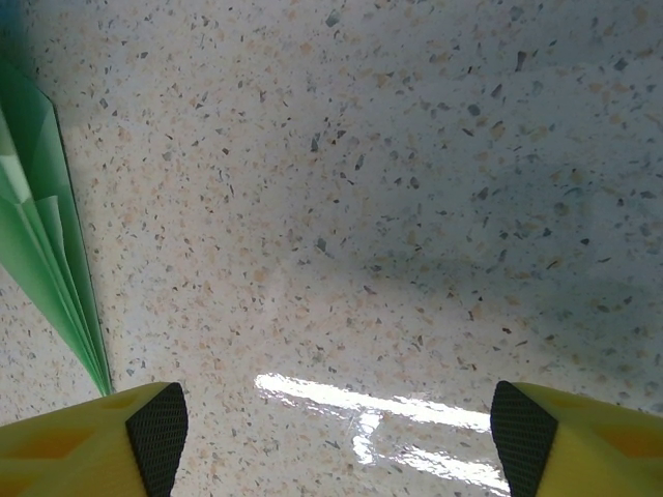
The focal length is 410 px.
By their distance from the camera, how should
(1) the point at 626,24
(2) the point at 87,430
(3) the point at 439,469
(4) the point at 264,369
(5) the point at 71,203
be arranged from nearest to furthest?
1. (2) the point at 87,430
2. (1) the point at 626,24
3. (3) the point at 439,469
4. (4) the point at 264,369
5. (5) the point at 71,203

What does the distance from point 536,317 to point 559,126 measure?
4.9 cm

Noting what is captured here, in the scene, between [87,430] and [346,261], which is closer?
[87,430]

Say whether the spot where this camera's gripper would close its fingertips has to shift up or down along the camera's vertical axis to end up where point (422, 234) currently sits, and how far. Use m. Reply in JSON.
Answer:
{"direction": "up", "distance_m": 0.040}

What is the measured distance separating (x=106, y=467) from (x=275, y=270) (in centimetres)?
8.2

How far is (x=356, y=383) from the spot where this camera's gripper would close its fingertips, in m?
0.040

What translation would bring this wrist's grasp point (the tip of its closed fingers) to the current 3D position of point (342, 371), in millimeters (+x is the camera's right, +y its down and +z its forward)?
(2, 4, 40)

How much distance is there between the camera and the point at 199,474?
0.166m

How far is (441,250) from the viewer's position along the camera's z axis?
0.379ft

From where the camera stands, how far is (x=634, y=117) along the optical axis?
0.308 ft

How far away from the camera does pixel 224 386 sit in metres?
0.155

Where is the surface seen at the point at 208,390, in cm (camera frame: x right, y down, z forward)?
(-4.9, 5.4, 15.8)

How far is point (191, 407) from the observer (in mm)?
163

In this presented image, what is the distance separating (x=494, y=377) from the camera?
0.113 m

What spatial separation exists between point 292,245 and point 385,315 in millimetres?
38

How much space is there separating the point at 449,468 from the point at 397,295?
0.180 feet

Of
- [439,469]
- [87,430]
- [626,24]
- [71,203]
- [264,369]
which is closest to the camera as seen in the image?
[87,430]

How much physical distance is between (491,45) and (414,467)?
0.124 meters

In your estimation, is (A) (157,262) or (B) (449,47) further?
(A) (157,262)

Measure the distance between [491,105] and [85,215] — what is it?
167 millimetres

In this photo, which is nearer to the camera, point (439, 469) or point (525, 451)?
point (525, 451)

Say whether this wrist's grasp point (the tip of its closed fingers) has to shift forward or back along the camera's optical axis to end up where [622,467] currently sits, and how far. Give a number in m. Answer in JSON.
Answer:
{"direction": "back", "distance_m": 0.036}

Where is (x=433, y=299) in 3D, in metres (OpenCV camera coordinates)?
(0.029, 0.014, 0.118)

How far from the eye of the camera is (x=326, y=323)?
0.438 feet

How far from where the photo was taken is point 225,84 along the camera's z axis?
0.456ft

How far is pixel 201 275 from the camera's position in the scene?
15.3 centimetres

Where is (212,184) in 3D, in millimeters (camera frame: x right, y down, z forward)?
(-43, -24, 146)
